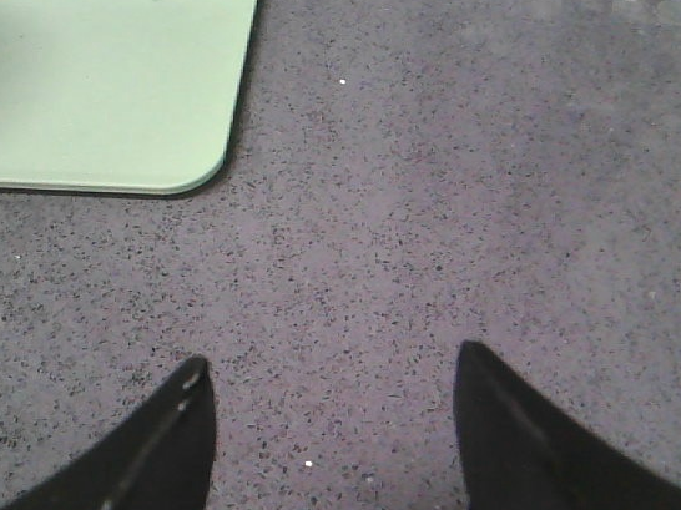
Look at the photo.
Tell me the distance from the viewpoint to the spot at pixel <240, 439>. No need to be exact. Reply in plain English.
It's 286 mm away.
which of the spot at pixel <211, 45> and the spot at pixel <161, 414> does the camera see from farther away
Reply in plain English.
The spot at pixel <211, 45> is more distant.
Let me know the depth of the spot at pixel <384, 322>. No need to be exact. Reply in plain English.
About 322 mm from the camera.
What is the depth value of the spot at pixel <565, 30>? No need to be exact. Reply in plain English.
The depth is 466 mm.
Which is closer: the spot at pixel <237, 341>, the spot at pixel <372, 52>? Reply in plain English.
I'd say the spot at pixel <237, 341>.
